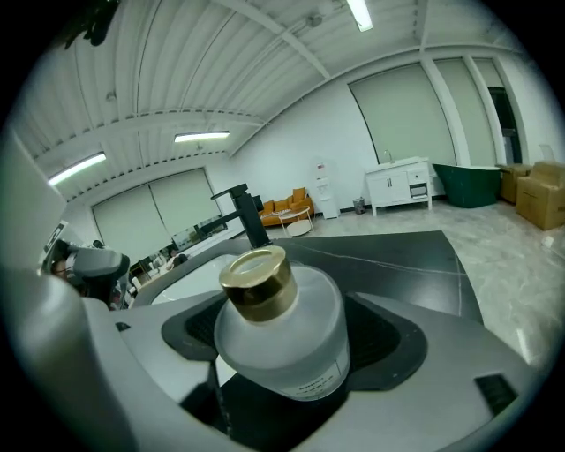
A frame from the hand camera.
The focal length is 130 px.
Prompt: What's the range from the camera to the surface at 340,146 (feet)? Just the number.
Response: 7.9

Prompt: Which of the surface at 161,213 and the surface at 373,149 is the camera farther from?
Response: surface at 161,213

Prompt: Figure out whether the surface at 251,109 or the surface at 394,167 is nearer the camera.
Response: surface at 394,167

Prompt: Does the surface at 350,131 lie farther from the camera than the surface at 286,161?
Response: no

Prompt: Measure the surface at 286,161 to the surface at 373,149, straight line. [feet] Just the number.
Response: 6.8

